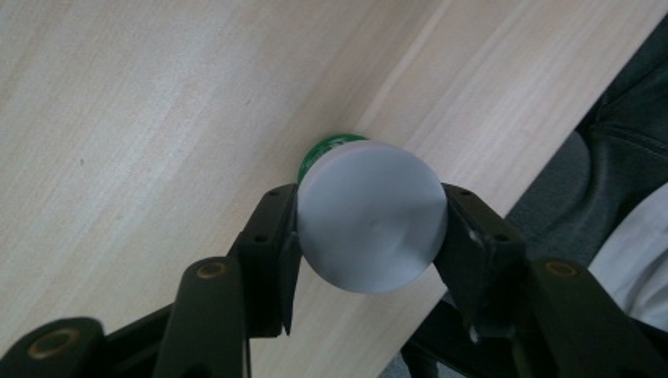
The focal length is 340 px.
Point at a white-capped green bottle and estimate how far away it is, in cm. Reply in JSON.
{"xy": [371, 226], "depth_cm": 8.9}
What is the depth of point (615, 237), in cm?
24.5
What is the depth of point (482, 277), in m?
0.073
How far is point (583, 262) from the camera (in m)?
0.248
